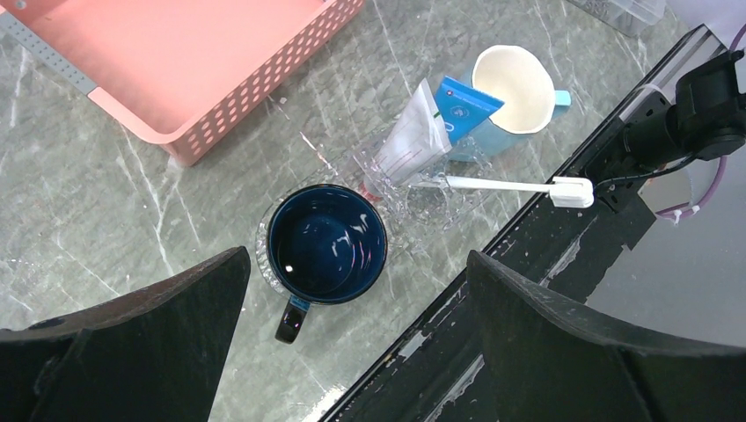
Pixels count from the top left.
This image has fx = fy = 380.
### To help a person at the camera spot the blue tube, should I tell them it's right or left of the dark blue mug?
Right.

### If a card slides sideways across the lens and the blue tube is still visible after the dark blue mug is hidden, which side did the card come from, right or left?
Left.

